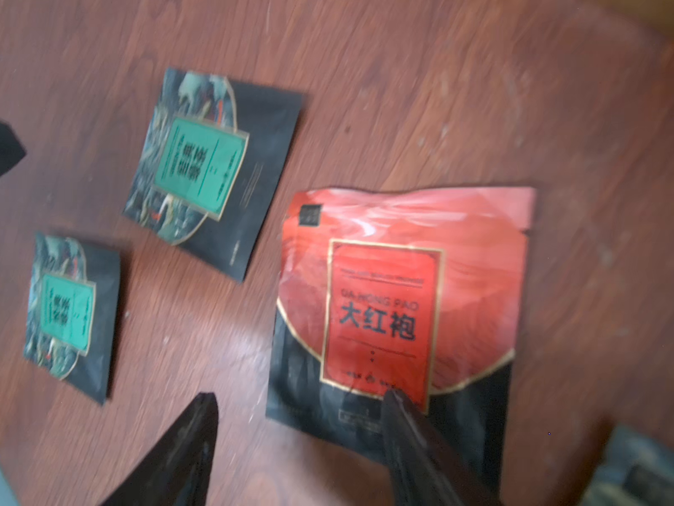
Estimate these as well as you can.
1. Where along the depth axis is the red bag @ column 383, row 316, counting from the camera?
about 103mm
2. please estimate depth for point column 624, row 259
about 89mm
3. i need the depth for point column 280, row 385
about 112mm
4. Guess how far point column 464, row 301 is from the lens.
about 97mm
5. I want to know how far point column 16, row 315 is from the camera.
about 169mm
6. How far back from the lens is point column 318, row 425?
about 107mm
